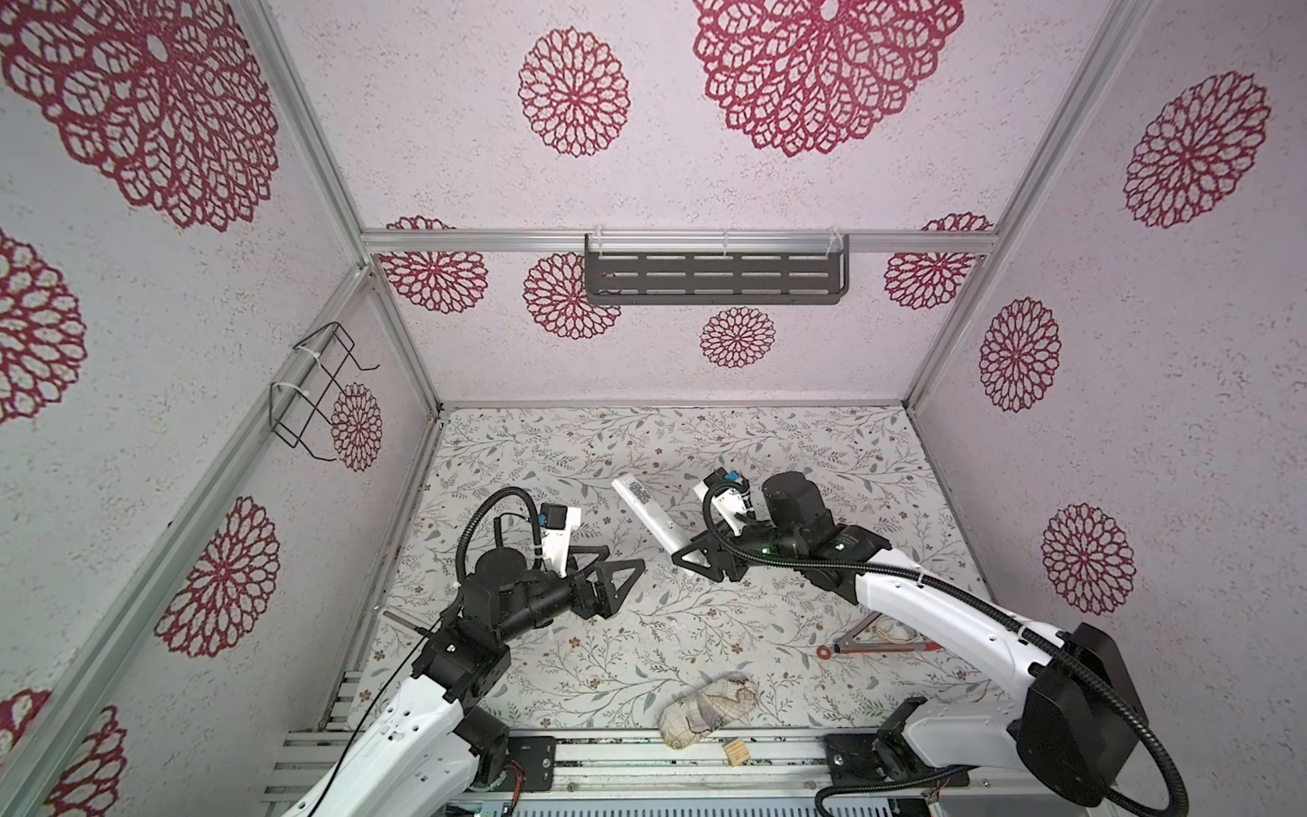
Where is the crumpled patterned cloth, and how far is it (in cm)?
(720, 700), 77.8 cm
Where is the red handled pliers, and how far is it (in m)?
(847, 644), 0.855 m
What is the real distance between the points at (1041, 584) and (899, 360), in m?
0.551
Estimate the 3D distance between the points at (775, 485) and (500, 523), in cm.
37.1
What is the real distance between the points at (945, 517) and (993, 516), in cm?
8.4
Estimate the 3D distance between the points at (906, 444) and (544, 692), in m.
0.927
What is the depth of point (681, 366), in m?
1.211
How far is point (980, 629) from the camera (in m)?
0.471
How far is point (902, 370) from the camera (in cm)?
120.8
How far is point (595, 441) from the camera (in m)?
1.172
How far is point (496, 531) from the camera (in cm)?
68.5
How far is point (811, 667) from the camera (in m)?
0.848
